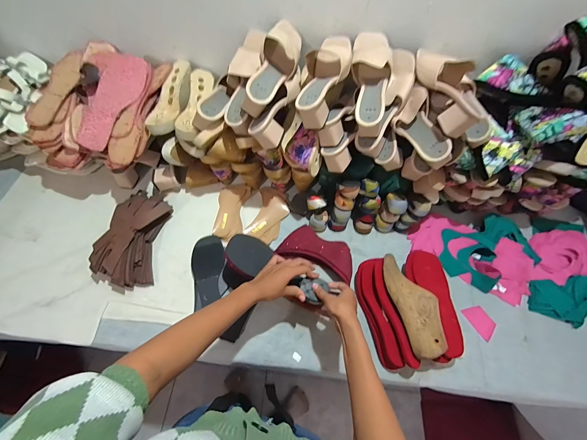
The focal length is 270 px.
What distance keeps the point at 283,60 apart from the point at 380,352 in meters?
0.68

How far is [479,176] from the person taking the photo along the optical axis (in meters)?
0.66

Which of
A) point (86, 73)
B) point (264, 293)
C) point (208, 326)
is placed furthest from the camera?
point (86, 73)

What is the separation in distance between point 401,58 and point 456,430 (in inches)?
55.92

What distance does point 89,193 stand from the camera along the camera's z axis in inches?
30.29

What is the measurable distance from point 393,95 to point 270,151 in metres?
0.30

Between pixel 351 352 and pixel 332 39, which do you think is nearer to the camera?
pixel 351 352

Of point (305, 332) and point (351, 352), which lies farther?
point (305, 332)

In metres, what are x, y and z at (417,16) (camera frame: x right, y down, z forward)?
(0.259, -0.428, 0.591)

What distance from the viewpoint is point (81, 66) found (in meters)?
0.67

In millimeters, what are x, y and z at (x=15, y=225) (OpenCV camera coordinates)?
(-735, 15, 699)

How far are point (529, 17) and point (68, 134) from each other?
1631 millimetres

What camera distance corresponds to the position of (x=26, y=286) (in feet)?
2.08

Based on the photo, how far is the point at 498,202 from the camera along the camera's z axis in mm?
763

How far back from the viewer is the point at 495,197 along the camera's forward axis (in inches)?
29.33

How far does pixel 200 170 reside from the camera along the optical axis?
792 millimetres

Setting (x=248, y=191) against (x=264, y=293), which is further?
(x=248, y=191)

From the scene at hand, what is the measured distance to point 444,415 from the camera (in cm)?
118.8

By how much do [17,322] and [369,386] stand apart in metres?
0.74

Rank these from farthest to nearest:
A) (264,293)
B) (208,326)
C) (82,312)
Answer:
(82,312) > (264,293) > (208,326)

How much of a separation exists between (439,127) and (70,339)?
0.90 metres

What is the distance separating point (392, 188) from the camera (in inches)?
28.44

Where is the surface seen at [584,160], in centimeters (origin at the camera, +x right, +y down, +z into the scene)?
(62.7, -12.9, 61.2)
